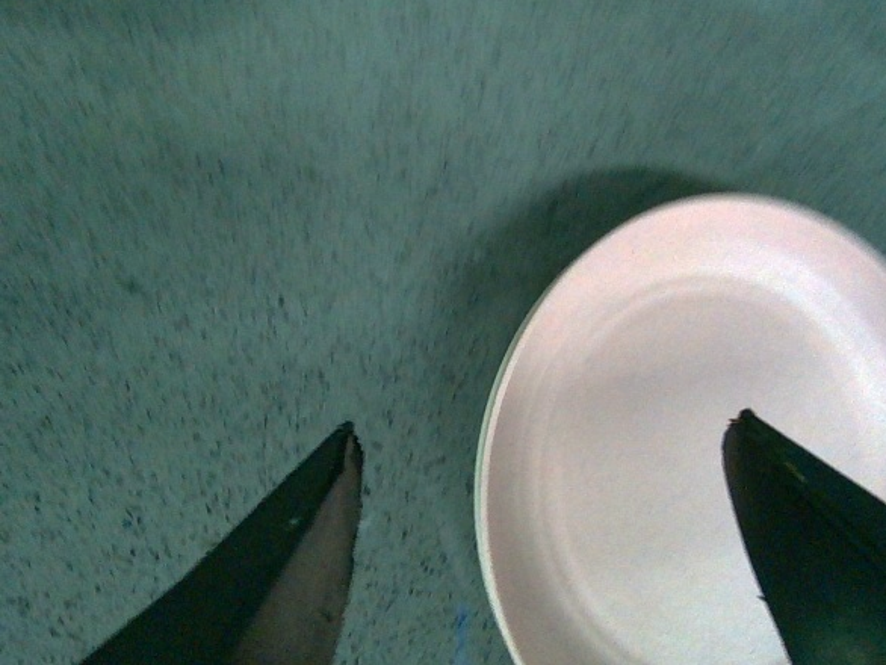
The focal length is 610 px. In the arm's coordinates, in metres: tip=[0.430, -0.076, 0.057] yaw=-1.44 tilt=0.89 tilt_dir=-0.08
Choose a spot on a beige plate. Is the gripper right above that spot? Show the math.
Beige plate: at (717, 306)
Spot straight below the gripper: (404, 484)
Error right in the image ≈ 0.136 m
Error up in the image ≈ 0.081 m
Image right, in the arm's axes = (cos(yaw), sin(yaw)) = (cos(-1.44), sin(-1.44)) = (0.130, -0.991)
Image up, in the arm's axes = (-sin(yaw), cos(yaw)) = (0.991, 0.130)
Move = error right × image right + error up × image up = 0.136 × (0.130, -0.991) + 0.081 × (0.991, 0.130) = (0.098, -0.124) m
New position = tip + move = (0.430, -0.076) + (0.098, -0.124) = (0.528, -0.200) m
Distance to move = √(0.098² + (-0.124)²) = 0.158 m
Lined up (within 0.02 m)? 0.158 ≥ 0.02, so no
